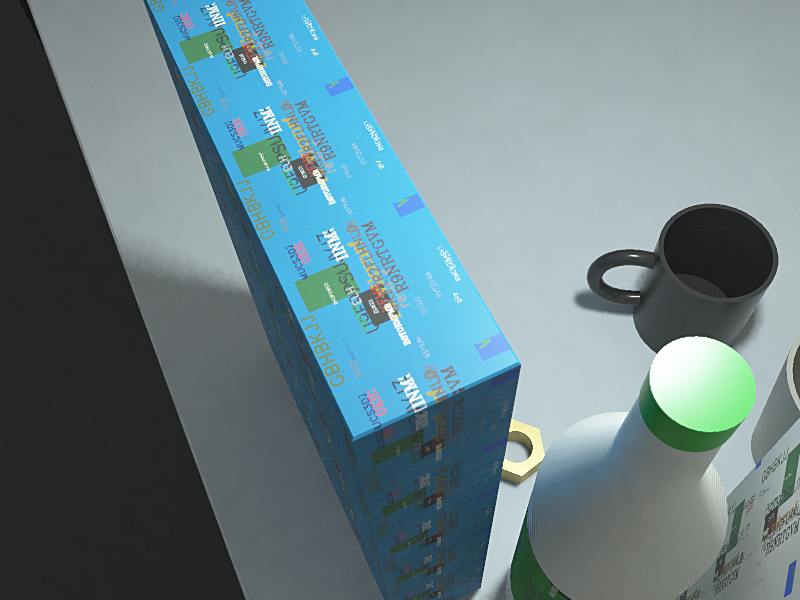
depth from camera for the spot at pixel (x=394, y=296)
Use cm.
27.5 centimetres
depth from camera for the mug @ (x=706, y=265)
Use cm.
60.6 centimetres
depth from camera for the spot at pixel (x=685, y=276)
Use cm.
62.1 centimetres
depth from camera for the bottle @ (x=637, y=486)
Use cm.
30.8 centimetres
depth from camera for the spot at pixel (x=703, y=208)
Use cm.
55.4 centimetres
depth from camera for the spot at pixel (x=600, y=451)
Use cm.
32.8 centimetres
Depth reading at the spot at pixel (x=789, y=235), in cm?
63.9 centimetres
